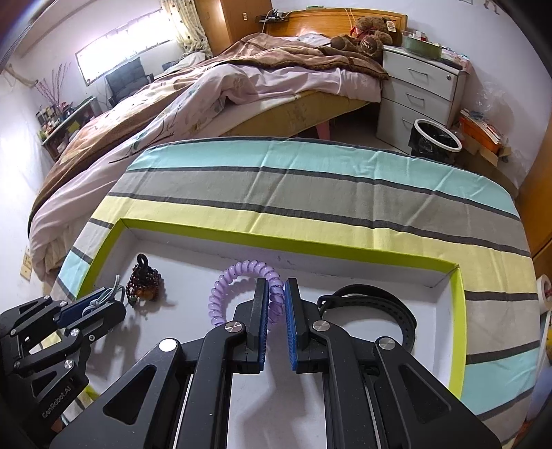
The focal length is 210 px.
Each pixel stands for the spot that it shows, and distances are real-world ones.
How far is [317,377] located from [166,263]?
0.145m

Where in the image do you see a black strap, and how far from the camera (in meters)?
(373, 301), 0.110 meters

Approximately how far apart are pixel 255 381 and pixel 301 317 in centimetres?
6.2

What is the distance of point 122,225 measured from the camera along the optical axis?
0.167 meters

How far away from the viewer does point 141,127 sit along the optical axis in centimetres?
56.0

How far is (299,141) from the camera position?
0.231 metres

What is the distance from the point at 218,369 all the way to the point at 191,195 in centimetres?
19.0

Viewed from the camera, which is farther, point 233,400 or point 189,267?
point 189,267

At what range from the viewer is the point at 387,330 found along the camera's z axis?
0.361ft

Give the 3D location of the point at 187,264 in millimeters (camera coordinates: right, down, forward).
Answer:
(-70, 26, 160)

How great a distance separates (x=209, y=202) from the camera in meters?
0.200

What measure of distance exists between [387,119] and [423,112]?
22.8 cm

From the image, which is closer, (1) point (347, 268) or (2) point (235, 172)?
(1) point (347, 268)

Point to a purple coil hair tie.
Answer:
[242, 276]

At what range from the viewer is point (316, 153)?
216 millimetres

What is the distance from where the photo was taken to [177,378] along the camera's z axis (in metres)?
0.057

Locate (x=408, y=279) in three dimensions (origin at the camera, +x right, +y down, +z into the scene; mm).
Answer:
(87, 31, 115)

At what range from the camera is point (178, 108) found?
1.529 feet

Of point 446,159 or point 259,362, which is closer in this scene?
point 259,362
